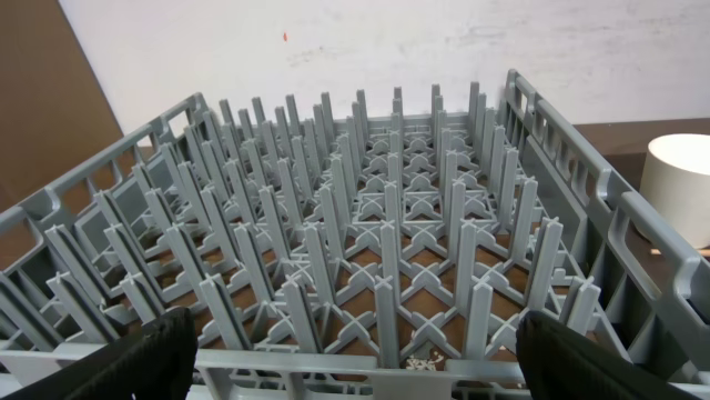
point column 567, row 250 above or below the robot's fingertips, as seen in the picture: above
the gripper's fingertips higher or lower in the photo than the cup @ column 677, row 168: lower
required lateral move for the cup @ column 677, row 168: right
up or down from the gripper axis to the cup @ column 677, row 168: down
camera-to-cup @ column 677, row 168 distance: 0.28 m
